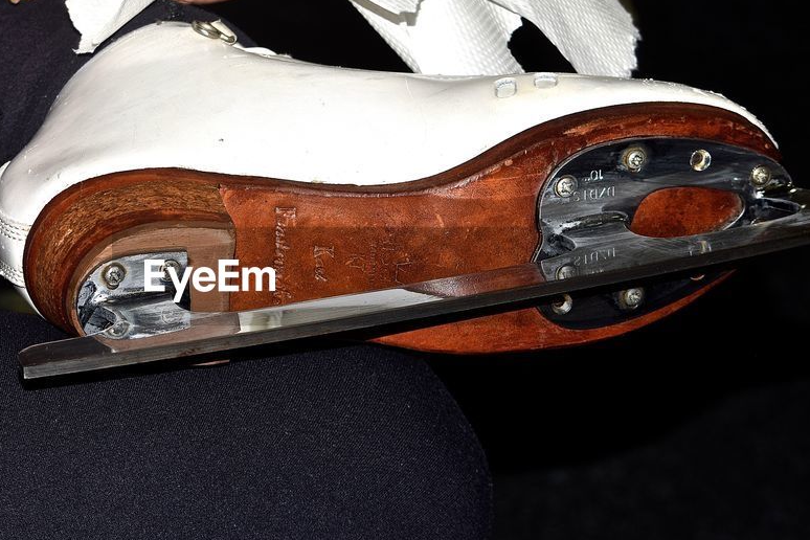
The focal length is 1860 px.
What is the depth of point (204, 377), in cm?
61.3
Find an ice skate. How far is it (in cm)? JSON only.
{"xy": [374, 203], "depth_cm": 60.3}
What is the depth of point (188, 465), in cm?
59.1
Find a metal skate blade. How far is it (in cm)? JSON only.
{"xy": [462, 289], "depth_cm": 60.0}
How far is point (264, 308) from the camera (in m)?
0.605
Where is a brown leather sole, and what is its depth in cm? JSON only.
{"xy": [374, 226], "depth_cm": 60.3}
